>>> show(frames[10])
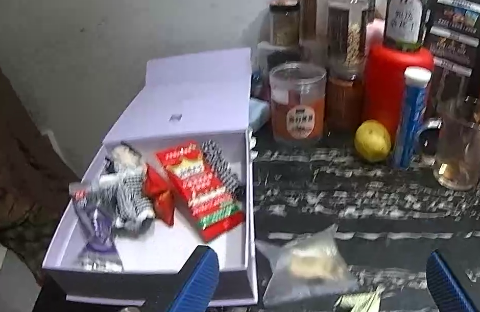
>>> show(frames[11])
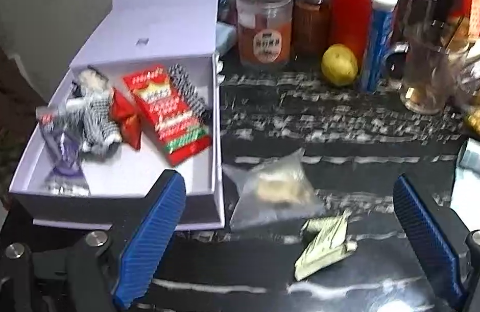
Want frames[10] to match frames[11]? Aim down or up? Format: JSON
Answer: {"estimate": "down"}
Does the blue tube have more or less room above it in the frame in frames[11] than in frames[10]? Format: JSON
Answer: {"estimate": "less"}
